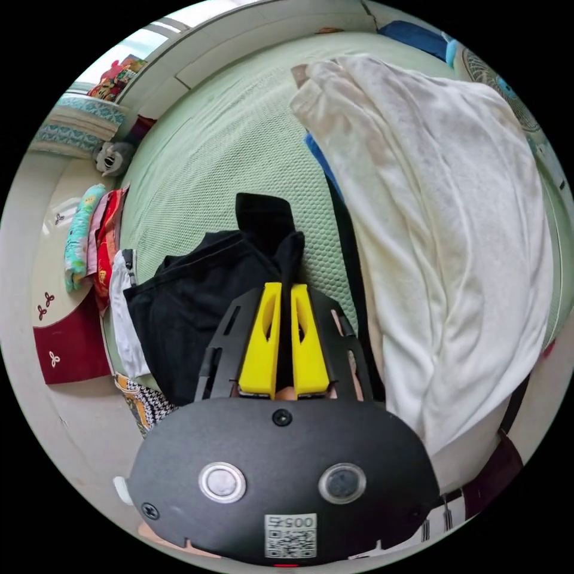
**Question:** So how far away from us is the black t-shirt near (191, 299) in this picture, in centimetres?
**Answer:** Roughly 26.8 cm.

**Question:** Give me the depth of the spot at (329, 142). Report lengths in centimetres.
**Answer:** Close to 7.7 cm.

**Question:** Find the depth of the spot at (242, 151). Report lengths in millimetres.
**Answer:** Roughly 227 mm from the viewpoint.

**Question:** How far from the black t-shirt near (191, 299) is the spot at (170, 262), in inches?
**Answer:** About 4.0 in.

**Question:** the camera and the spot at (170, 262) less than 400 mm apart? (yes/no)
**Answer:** Yes

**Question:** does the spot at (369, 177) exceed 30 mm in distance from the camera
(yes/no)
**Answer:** Yes

